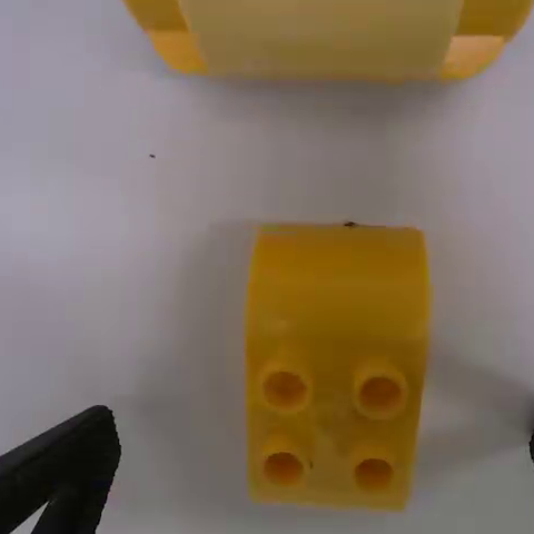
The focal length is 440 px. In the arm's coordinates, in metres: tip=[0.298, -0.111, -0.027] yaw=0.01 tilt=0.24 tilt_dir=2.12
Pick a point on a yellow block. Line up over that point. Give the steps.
Yellow block: pixel (338, 368)
Where the gripper would land: (326, 428)
Error right in the image ≈ 0.003 m
Error up in the image ≈ 0.022 m
Image right, in the arm's axes = (cos(yaw), sin(yaw)) = (cos(0.01), sin(0.01)) = (1.000, 0.010)
Image up, in the arm's axes = (-sin(yaw), cos(yaw)) = (-0.010, 1.000)
Move = error right × image right + error up × image up = 0.003 × (1.000, 0.010) + 0.022 × (-0.010, 1.000) = (0.003, 0.022) m
Target = tip + move = (0.298, -0.111) + (0.003, 0.022) = (0.301, -0.089) m
Length of the move = √(0.003² + 0.022²) = 0.022 m
Lined up already (within 0.02 m)? 0.022 ≥ 0.02, so no
